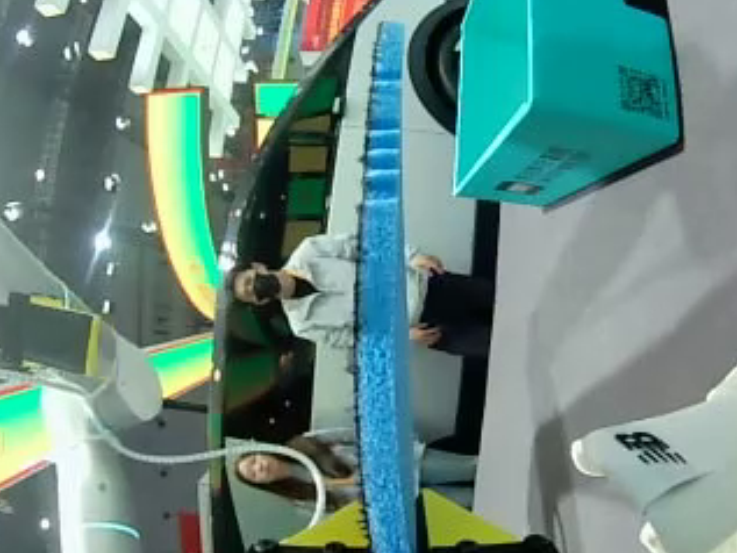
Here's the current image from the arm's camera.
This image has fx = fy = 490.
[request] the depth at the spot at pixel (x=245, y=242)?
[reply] ~269.3 cm
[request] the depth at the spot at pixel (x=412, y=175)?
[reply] ~266.4 cm
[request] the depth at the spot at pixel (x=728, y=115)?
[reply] ~27.5 cm
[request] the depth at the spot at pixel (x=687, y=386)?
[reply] ~31.5 cm
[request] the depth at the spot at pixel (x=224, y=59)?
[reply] ~651.6 cm
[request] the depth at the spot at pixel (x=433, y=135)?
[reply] ~268.4 cm
